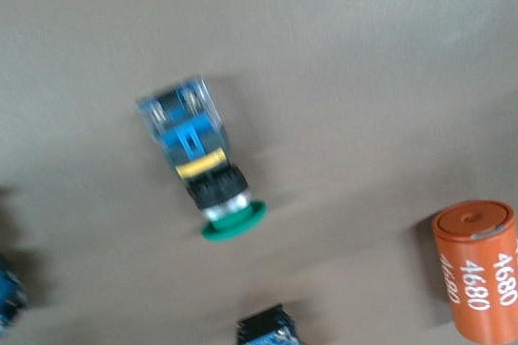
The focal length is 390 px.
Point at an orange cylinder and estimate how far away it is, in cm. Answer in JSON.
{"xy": [475, 232], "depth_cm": 21.4}
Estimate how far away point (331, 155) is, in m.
0.22
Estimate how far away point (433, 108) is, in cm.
22.1
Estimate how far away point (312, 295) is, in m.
0.26
